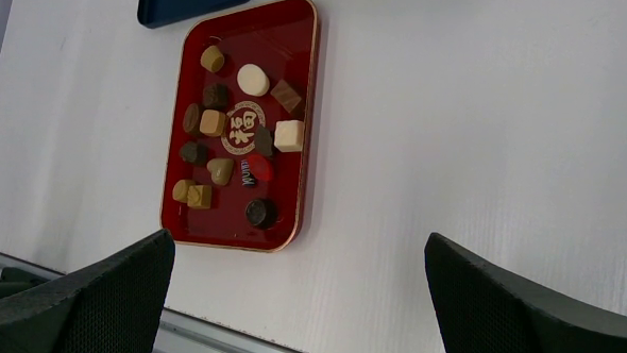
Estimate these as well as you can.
> Ranked by vertical place in the image, with rank 1 nearest the top edge, which of the tan square at pixel (x=213, y=122) or the chocolate at pixel (x=263, y=213) has the higher-numbered rank?
a) the chocolate
b) the tan square
a
> Suppose you tipped the photo onto its side so its top edge faced right. Which of the tan square at pixel (x=213, y=122) or the chocolate at pixel (x=263, y=213) would sit nearer the right edge?
a) the tan square
b) the chocolate
a
